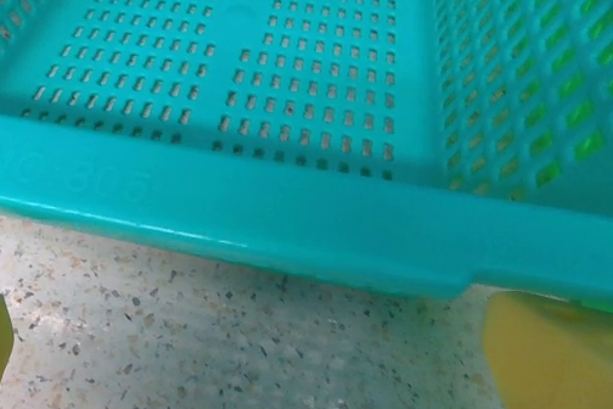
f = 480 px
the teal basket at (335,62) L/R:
Right
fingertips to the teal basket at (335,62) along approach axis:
16.3 cm
